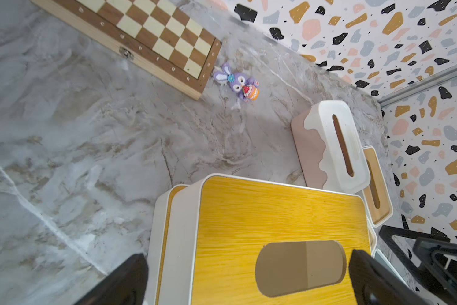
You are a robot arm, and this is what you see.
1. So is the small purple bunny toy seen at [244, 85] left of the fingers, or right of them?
Pretty sure it's left.
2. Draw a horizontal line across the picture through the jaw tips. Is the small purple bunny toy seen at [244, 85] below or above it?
In the picture, the small purple bunny toy seen at [244, 85] is above the jaw tips.
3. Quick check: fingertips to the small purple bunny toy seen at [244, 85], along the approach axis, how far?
348 millimetres forward.
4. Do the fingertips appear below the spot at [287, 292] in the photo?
No.
